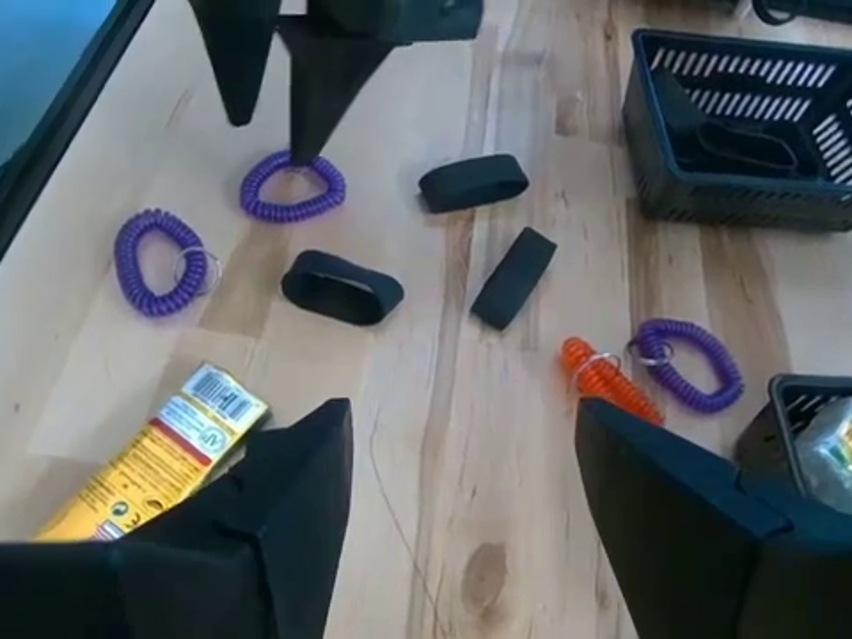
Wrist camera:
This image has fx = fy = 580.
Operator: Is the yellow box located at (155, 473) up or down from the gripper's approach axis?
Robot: It's down.
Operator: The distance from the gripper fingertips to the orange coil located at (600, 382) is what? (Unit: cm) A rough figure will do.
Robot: approx 18 centimetres
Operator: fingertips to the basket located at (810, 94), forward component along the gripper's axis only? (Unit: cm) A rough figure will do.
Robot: Around 30 centimetres forward.
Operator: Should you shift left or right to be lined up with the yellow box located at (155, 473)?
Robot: I'd say left.
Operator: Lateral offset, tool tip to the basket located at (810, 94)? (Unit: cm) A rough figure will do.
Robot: For the basket located at (810, 94): 24 centimetres right.
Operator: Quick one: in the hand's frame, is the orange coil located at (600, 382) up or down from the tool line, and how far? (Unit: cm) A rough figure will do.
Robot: Shift 7 centimetres down.
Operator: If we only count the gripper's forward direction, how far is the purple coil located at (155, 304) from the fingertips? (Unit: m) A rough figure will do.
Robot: That'd be 0.16 metres.
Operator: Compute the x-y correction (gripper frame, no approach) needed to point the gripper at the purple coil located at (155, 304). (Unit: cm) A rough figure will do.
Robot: Shift 13 centimetres left and 3 centimetres down.
